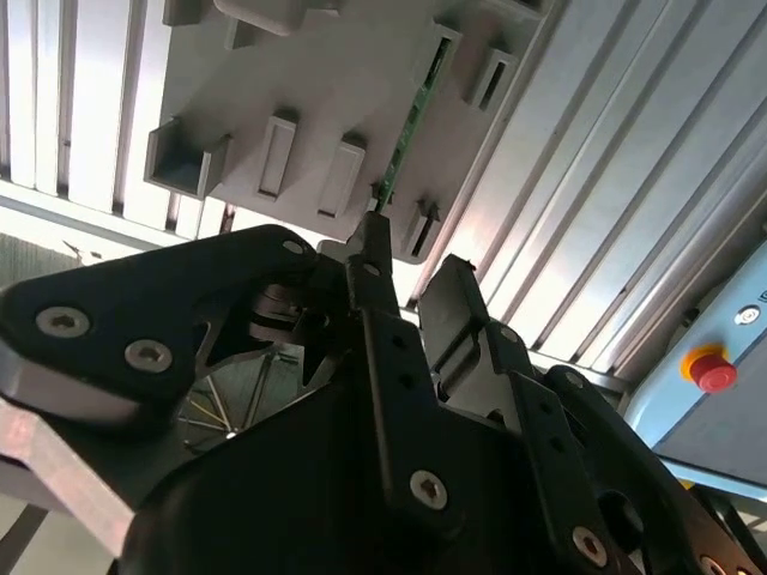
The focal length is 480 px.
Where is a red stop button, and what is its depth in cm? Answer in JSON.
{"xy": [712, 371], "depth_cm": 35.5}
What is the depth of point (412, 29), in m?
0.285
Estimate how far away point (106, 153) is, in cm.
33.1
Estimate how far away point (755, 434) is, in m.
0.423
